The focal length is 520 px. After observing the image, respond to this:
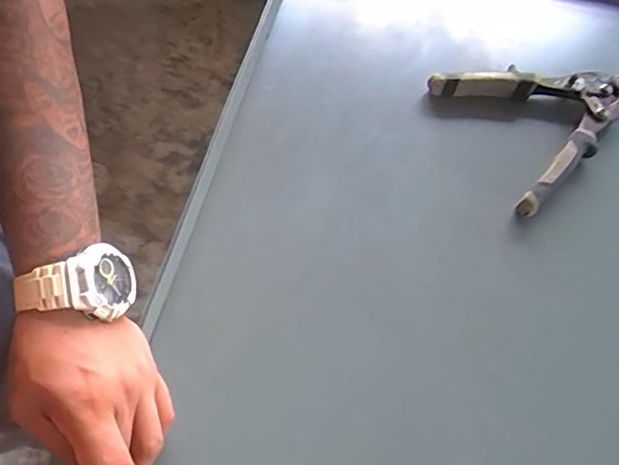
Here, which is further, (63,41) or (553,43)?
(553,43)

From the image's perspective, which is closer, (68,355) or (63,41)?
(68,355)

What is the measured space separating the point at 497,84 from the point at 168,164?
1.11 m

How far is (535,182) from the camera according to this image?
44.6cm

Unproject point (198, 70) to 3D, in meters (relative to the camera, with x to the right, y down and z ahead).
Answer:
(-0.351, -0.509, 1.629)

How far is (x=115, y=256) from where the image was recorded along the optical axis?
351 millimetres

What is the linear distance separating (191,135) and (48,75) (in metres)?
1.18

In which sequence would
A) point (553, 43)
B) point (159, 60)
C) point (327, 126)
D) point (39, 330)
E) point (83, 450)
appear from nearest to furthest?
point (83, 450) < point (39, 330) < point (327, 126) < point (553, 43) < point (159, 60)

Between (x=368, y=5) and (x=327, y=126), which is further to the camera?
(x=368, y=5)

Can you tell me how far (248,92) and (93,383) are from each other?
0.31 m

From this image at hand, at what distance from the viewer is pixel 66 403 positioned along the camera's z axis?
286mm

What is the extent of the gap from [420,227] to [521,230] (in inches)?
3.25

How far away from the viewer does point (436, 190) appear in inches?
18.09

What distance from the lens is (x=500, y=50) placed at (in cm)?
73.0

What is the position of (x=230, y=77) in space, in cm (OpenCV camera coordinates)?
(-24.7, -47.7, 160.4)

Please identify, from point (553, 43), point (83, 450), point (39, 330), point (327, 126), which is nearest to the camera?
point (83, 450)

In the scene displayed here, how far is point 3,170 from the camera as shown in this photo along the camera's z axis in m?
0.32

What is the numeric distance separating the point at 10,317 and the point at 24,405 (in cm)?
15.6

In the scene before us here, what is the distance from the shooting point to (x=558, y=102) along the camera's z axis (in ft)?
1.66

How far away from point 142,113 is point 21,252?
4.266 ft

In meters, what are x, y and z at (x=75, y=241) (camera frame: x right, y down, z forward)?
(-0.156, 0.006, 0.337)

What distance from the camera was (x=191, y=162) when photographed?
1.46 meters

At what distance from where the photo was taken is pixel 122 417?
304 mm
